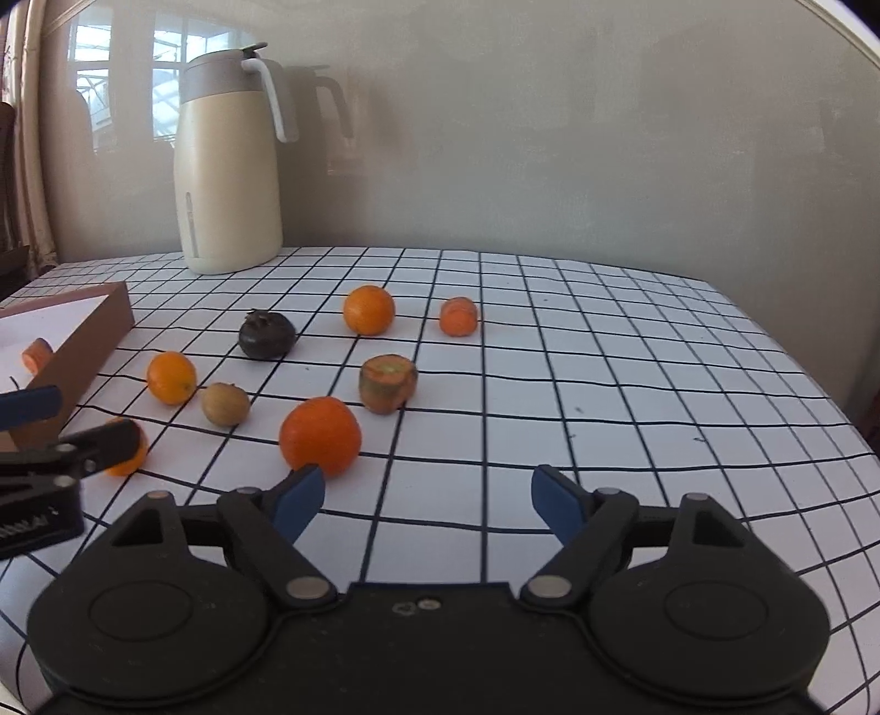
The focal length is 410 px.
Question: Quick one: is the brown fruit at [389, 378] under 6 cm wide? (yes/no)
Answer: yes

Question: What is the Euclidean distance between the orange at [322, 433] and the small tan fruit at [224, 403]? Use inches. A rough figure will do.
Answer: around 3 in

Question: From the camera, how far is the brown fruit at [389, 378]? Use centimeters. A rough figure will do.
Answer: around 23 cm

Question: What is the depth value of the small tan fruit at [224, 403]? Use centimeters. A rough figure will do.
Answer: around 21 cm

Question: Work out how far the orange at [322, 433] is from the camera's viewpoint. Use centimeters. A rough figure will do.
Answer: around 18 cm

